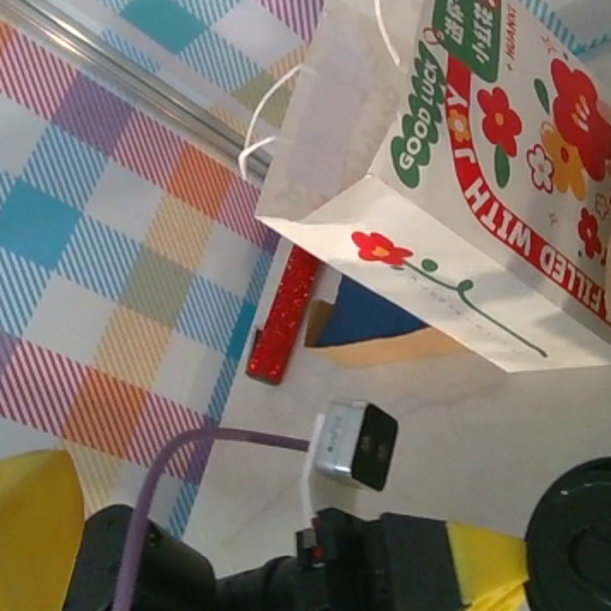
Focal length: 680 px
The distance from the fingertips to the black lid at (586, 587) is 23.0 cm.
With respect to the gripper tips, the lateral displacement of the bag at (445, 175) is 5.3 cm right.
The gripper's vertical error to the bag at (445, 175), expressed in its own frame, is 6.6 cm down.
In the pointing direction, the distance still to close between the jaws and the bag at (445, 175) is 27.9 cm.
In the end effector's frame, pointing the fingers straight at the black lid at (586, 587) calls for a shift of 9.6 cm right and 17.7 cm down.
